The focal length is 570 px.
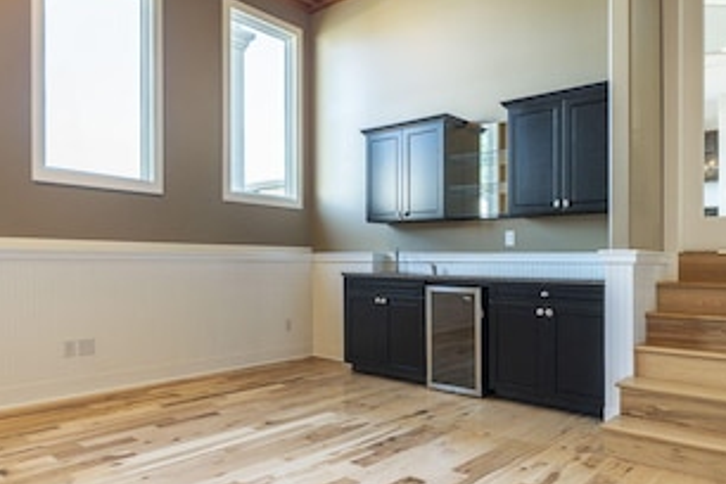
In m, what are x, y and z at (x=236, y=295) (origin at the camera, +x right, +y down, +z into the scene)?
(-1.12, 0.48, 4.85)

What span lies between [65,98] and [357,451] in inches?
123

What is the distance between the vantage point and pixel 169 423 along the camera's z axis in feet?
10.2

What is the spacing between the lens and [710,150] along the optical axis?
3.78 metres

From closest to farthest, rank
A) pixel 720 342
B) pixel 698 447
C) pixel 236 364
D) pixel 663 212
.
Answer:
pixel 698 447
pixel 720 342
pixel 663 212
pixel 236 364

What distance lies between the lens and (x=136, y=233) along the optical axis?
425cm

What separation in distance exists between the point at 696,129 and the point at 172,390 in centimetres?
387

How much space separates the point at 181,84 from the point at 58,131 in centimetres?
111

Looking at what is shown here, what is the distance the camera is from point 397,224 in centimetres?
507

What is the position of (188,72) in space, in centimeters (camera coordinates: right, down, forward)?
(-144, -135, 470)

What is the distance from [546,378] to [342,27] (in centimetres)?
371

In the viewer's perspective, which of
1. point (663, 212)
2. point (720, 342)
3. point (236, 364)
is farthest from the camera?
point (236, 364)

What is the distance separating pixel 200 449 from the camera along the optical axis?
2.68 m

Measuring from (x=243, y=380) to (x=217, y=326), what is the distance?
23.0 inches

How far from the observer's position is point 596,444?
2.89m

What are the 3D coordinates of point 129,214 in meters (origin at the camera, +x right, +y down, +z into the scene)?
(-1.78, -0.19, 4.22)

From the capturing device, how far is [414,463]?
2551 millimetres

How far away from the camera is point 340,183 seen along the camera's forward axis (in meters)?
5.50

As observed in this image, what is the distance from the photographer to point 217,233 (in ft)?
15.8

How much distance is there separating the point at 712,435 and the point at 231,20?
464 cm

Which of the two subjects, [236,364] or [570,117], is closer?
[570,117]

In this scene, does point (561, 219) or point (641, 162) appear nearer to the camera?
point (641, 162)

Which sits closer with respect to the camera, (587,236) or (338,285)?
(587,236)
